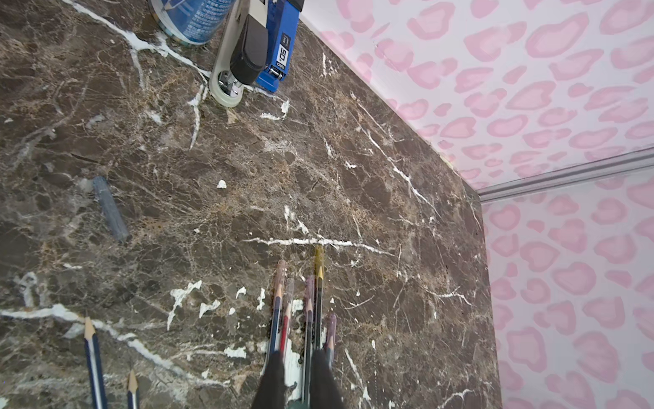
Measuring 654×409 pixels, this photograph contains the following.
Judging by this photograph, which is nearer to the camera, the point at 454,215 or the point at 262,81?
the point at 262,81

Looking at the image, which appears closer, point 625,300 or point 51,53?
point 51,53

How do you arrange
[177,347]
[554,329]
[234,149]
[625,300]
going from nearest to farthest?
[177,347] → [234,149] → [625,300] → [554,329]

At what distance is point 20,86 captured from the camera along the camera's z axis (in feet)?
0.582

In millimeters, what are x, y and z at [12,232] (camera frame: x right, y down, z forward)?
(-205, 17, 161)

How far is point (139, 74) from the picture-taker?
0.240m

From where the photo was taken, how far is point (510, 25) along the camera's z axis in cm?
47.2

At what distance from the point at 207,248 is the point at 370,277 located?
0.248 m

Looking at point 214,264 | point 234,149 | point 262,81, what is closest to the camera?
point 214,264

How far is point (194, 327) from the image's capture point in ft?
0.759

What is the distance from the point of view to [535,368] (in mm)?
707

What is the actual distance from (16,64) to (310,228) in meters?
0.293

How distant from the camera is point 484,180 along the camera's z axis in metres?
0.842

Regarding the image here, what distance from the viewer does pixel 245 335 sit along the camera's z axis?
0.864 ft

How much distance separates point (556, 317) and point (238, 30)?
2.814 ft

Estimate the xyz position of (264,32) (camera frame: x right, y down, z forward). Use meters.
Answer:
(-0.066, -0.168, 0.289)

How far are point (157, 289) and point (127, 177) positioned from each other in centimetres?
9.0

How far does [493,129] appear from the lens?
669 millimetres

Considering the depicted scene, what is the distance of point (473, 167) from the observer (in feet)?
2.618

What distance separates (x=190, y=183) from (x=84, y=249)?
3.76 inches

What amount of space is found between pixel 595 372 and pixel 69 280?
91.0 cm

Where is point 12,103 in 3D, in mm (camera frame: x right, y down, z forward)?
(-220, -66, 172)

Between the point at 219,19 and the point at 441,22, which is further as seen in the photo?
the point at 441,22
